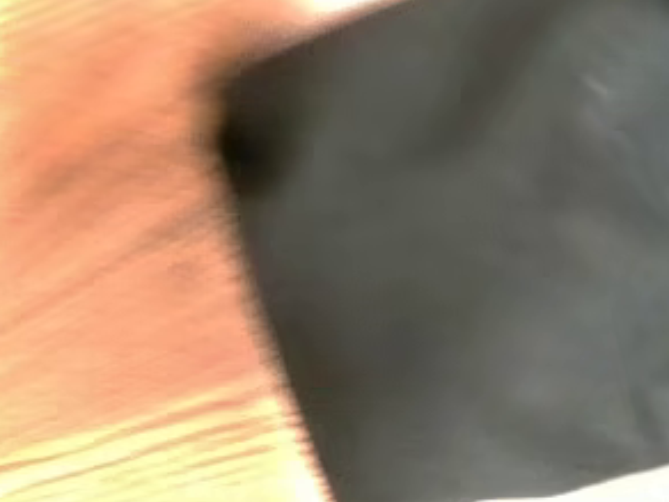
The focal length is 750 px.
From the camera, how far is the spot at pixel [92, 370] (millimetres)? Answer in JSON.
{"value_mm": 252}

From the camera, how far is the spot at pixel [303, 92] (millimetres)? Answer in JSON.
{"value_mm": 222}

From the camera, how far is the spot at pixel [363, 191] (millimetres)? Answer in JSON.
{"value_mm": 235}

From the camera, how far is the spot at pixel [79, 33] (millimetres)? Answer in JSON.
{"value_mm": 213}

